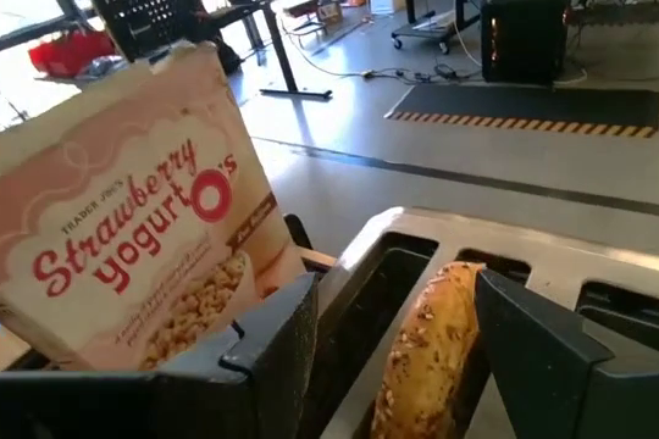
how far is the bagel located at <432, 351> off the gripper line vertically in the hand cam
Down by 4.5 centimetres

Is the bagel located at <432, 351> leftwards compared to the claw? (yes/no)
No

The bagel located at <432, 351> is how far from the camera?
15.3 centimetres

